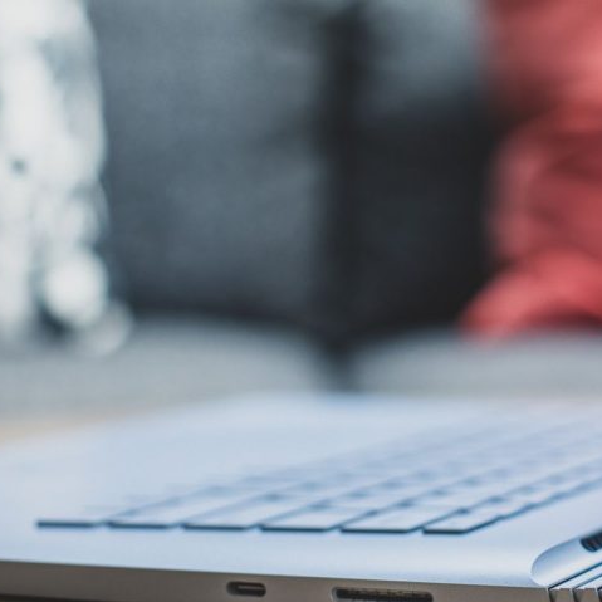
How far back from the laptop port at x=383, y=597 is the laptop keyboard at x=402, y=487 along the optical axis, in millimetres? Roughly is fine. The gap is 64 mm.
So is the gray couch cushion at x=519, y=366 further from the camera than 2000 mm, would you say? nope
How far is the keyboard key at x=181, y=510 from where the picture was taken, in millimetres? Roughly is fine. Its depth is about 442 mm.
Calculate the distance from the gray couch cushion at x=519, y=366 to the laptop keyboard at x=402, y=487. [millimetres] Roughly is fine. roughly 590 mm
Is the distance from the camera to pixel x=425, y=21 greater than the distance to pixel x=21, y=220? yep
